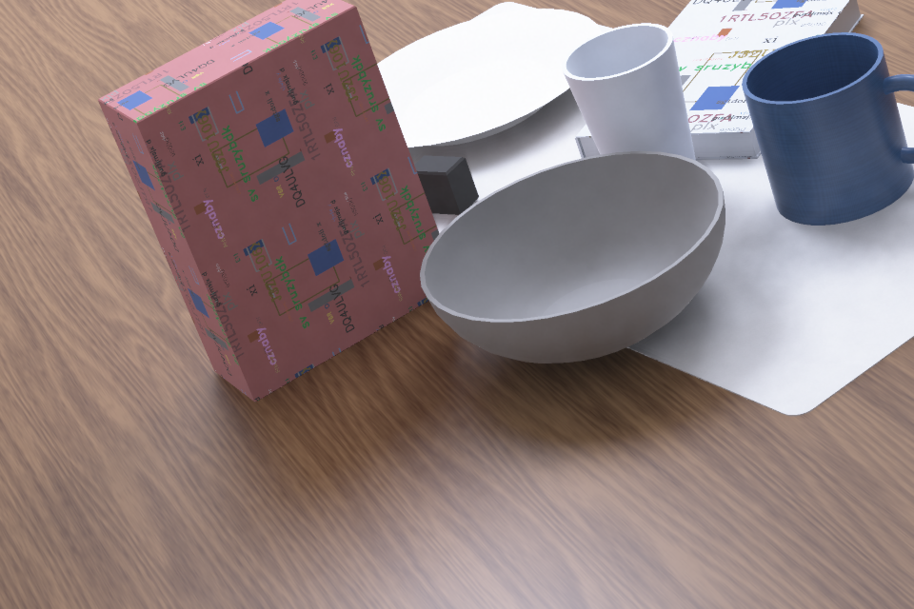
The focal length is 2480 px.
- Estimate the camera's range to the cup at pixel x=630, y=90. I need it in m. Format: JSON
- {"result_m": 1.54}
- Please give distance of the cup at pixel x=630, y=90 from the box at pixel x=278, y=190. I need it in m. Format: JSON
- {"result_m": 0.23}
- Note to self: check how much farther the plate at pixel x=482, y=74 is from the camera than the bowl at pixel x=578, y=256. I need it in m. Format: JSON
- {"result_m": 0.31}
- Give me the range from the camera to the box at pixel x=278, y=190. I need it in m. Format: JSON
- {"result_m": 1.52}
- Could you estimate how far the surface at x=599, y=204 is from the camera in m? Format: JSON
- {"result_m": 1.56}
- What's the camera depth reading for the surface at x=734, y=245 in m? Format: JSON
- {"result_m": 1.54}
